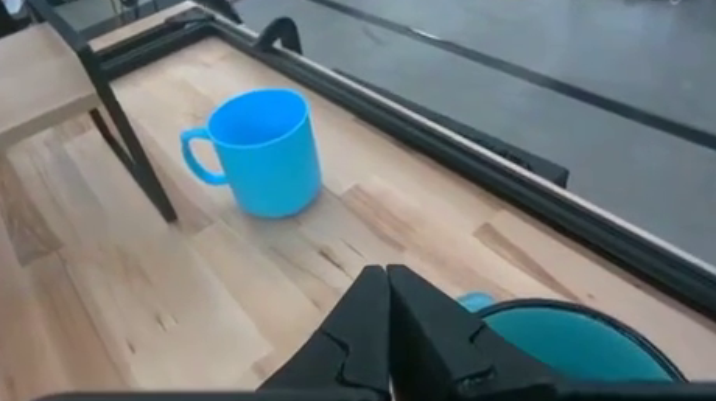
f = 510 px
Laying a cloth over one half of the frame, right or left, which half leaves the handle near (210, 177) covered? Left
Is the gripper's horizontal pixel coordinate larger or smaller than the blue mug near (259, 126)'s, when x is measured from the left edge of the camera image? Larger
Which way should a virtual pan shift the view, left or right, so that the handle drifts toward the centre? Left
